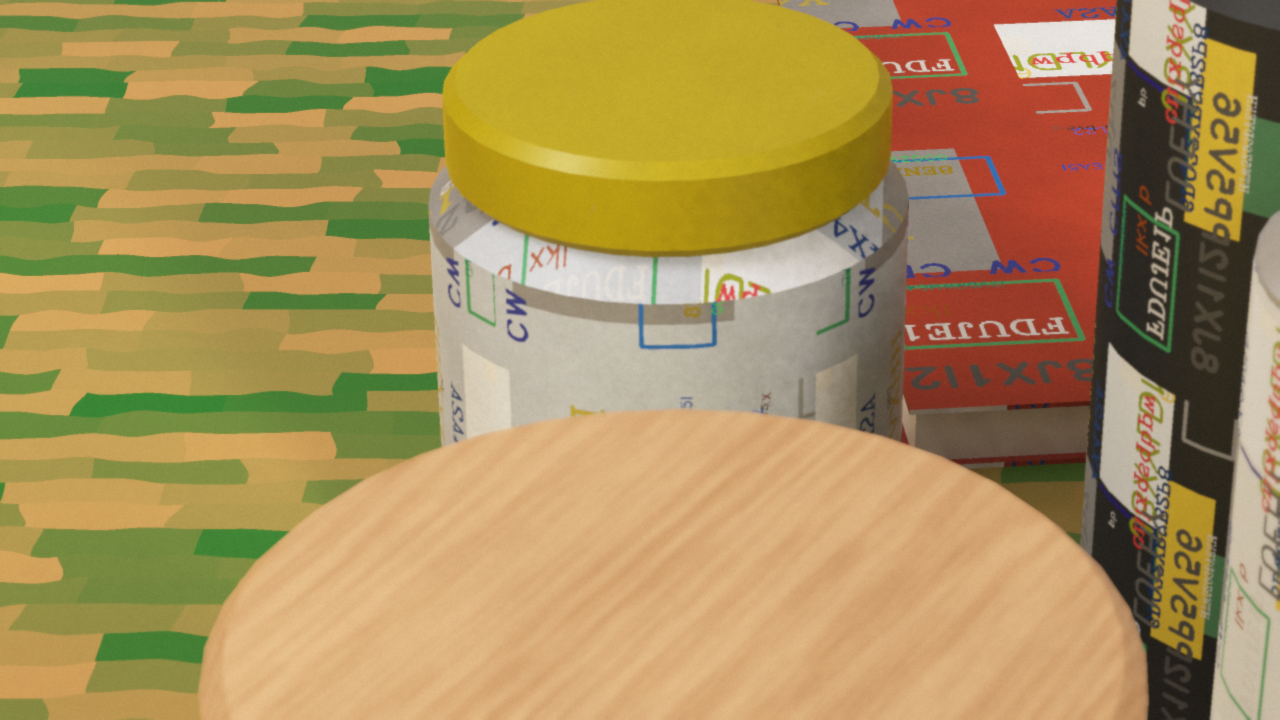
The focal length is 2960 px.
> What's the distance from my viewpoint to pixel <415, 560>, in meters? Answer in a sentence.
Pixel <415, 560> has a depth from the camera of 0.251 metres.
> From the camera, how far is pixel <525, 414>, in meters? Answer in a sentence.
From the viewpoint of this photo, pixel <525, 414> is 0.439 metres away.
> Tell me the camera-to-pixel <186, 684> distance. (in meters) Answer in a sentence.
The estimated depth of pixel <186, 684> from the camera is 0.481 metres.
